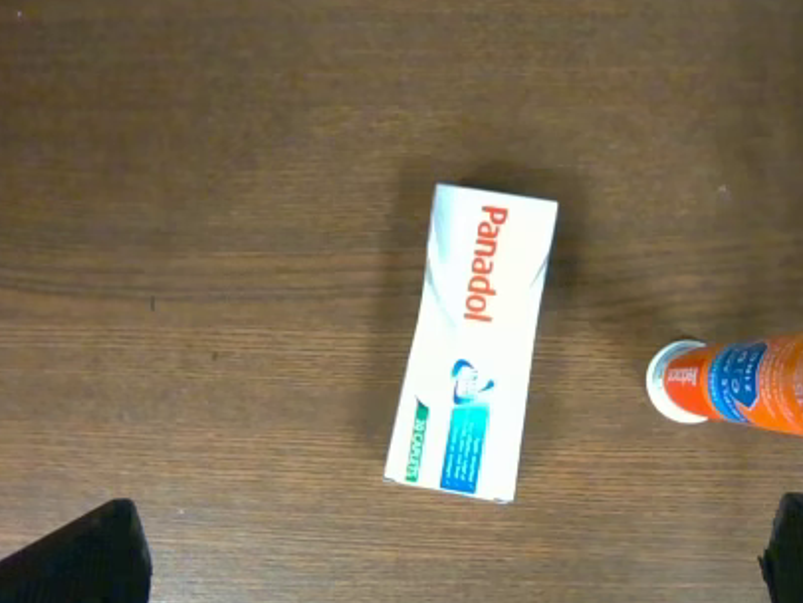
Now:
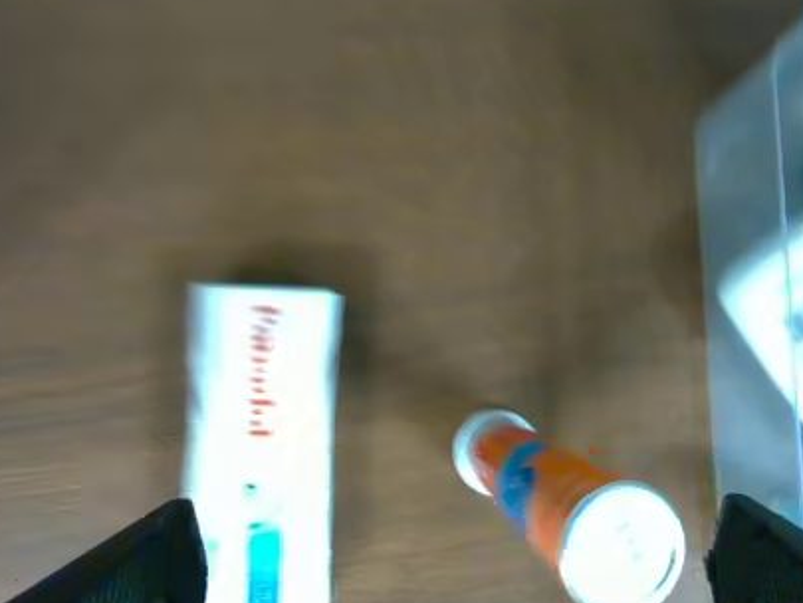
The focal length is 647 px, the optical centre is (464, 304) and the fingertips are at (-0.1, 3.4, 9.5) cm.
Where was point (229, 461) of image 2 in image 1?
[446, 337]
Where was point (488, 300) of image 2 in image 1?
[694, 238]
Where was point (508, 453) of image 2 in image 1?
[720, 352]
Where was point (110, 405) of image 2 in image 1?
[341, 286]
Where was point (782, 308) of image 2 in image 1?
out of view
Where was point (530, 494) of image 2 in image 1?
[760, 363]
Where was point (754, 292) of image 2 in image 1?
out of view
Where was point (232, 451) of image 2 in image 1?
[451, 329]
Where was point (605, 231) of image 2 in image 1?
out of view
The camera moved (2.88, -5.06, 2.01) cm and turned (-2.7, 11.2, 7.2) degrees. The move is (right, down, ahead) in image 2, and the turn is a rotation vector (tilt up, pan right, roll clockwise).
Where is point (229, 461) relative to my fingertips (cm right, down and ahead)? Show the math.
In image 1: (446, 337)
Lens distortion: small
With the camera's turn undone = (446, 337) rotated by (2.7, -11.2, -7.2) degrees = (320, 317)
Shift in y = 317 − 461 = -144 px
Pixels from centre = 317 − 304 = 13 px
Depth = (focal length × move down − pixels from centre × move ahead) ÷ shift = (647 × (-5.06) − 13 × 2.01) ÷ (-144) = (-3273.82 − 26.13) ÷ (-144) = -3299.95 ÷ (-144) = 22.9 cm
Right of the camera = (x − centre x) × depth ÷ focal length = (229 − 464) × 22.9 ÷ 647 = -8.3 cm
Down from the camera = (y − centre y) × depth ÷ focal length = (461 − 304) × 22.9 ÷ 647 = 5.6 cm
From the fingertips = (right, down, depth) − fingertips = (-8.3, 5.6, 22.9) − (-0.1, 3.4, 9.5) = (-8.2, 2.2, 13.4) cm
Between the fingers? no
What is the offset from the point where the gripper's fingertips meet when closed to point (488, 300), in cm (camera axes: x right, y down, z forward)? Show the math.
In image 1: (694, 238)
Lens distortion: small
With the camera's turn undone = (694, 238) rotated by (2.7, -11.2, -7.2) degrees = (549, 191)
Shift in y = 191 − 300 = -109 px
Pixels from centre = 191 − 304 = -113 px
Depth = (focal length × move down − pixels from centre × move ahead) ÷ shift = (647 × (-5.06) − (-113) × 2.01) ÷ (-109) = (-3273.82 − (-227.13)) ÷ (-109) = -3046.69 ÷ (-109) = 28.0 cm
Right of the camera = (x − centre x) × depth ÷ focal length = (488 − 464) × 28.0 ÷ 647 = 1.0 cm
Down from the camera = (y − centre y) × depth ÷ focal length = (300 − 304) × 28.0 ÷ 647 = -0.2 cm
From the fingertips = (right, down, depth) − fingertips = (1.0, -0.2, 28.0) − (-0.1, 3.4, 9.5) = (1.1, -3.6, 18.5) cm
Between the fingers? no
